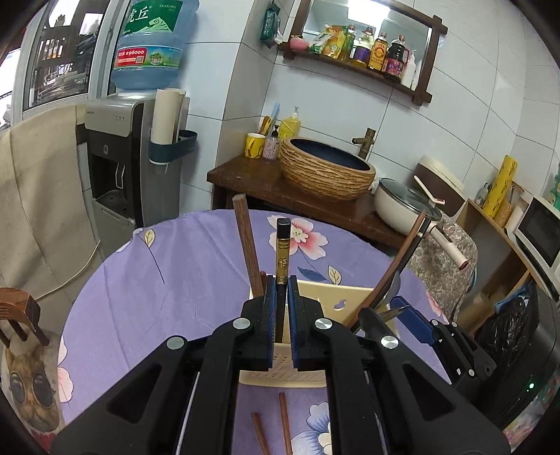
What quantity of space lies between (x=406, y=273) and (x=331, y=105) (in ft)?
2.735

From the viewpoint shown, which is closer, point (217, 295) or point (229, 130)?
point (217, 295)

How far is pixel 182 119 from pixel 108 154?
30.6 cm

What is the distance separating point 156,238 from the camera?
385mm

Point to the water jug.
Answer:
(151, 39)

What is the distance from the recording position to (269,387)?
22.8 centimetres

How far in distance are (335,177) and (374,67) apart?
1.957 ft

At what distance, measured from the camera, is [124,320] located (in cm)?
23.5

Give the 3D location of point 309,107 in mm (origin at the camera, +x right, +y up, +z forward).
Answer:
(146, 584, 944)

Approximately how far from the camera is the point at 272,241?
1.574 ft

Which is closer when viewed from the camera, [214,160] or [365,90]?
[214,160]

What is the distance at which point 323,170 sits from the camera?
2.164ft

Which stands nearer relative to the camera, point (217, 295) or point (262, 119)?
point (217, 295)

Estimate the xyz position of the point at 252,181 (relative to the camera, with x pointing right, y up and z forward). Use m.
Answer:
(-0.097, 0.159, 0.745)

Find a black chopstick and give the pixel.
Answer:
[282, 266]

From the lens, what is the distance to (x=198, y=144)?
0.749 metres

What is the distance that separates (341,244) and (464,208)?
3.424 feet

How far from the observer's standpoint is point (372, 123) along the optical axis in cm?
90.1

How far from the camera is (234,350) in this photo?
2.53 inches
